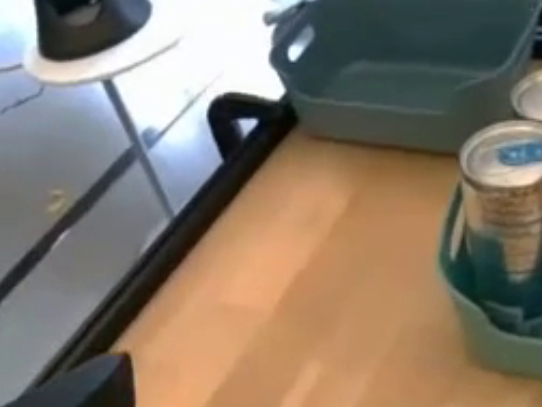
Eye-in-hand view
Does pixel x=5, y=395 or pixel x=134, y=48 sit farther from the camera?
Pixel x=5, y=395.
What's the depth of pixel x=276, y=89 in this frame, in centimetres?
66cm.
What depth would a depth sensor at the camera report for pixel x=196, y=225, in centimetres?
57cm.
Pixel x=284, y=177 or pixel x=168, y=326: which one is nearer the camera?
Pixel x=168, y=326.
Say whether pixel x=487, y=216 is located less than 10cm from the camera that shot this. Write 1 for yes and 0 for no.
0
